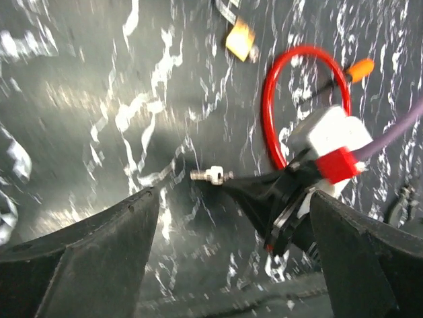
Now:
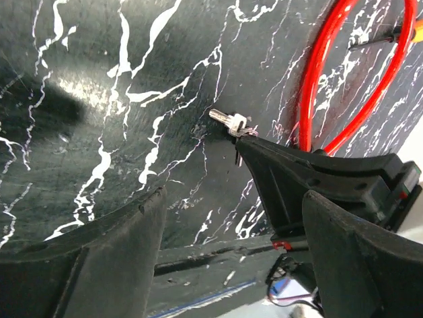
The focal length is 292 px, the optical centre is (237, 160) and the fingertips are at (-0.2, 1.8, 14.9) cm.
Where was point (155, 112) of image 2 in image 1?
[161, 189]
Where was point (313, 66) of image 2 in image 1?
[267, 127]
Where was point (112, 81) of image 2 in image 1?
[128, 177]
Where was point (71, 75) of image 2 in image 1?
[106, 180]
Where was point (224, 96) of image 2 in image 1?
[205, 165]
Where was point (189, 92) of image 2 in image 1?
[179, 170]
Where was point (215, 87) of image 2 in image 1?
[195, 161]
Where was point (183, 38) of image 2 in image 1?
[163, 140]
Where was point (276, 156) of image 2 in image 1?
[240, 186]
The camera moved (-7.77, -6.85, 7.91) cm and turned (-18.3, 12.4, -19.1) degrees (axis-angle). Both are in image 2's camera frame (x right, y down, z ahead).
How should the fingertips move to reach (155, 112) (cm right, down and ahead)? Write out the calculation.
Match in image 1: (161, 189)
Lens distortion: small
With the camera's turn undone = (161, 189) rotated by (18.3, -12.4, 19.1) degrees = (95, 53)
Parallax in x = 95 - 155 = -60 px
Pixels from centre = 95 - 237 = -142 px
Depth = (focal length × move right - pixels from centre × move ahead) / parallax = (292 × (-7.77) - (-142) × 7.91) / (-60) = (-2268.84 - (-1123.22)) / (-60) = -1145.62 / (-60) = 19.1 cm
Right of the camera = (x - centre x) × depth / focal length = (155 - 237) × 19.1 / 292 = -5.4 cm
Down from the camera = (y - centre y) × depth / focal length = (112 - 160) × 19.1 / 292 = -3.1 cm
Offset = (right, down, depth) - fingertips = (-5.4, -3.1, 19.1) - (-0.2, 1.8, 14.9) = (-5.2, -4.9, 4.2) cm
Between the fingers? no
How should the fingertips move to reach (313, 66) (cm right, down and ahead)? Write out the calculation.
Match in image 1: (267, 127)
Lens distortion: small
With the camera's turn undone = (267, 127) rotated by (18.3, -12.4, 19.1) degrees = (231, 29)
Parallax in x = 231 - 313 = -82 px
Pixels from centre = 231 - 237 = -6 px
Depth = (focal length × move right - pixels from centre × move ahead) / parallax = (292 × (-7.77) - (-6) × 7.91) / (-82) = (-2268.84 - (-47.46)) / (-82) = -2221.38 / (-82) = 27.1 cm
Right of the camera = (x - centre x) × depth / focal length = (313 - 237) × 27.1 / 292 = 7.1 cm
Down from the camera = (y - centre y) × depth / focal length = (66 - 160) × 27.1 / 292 = -8.7 cm
Offset = (right, down, depth) - fingertips = (7.1, -8.7, 27.1) - (-0.2, 1.8, 14.9) = (7.3, -10.5, 12.2) cm
Between the fingers? no
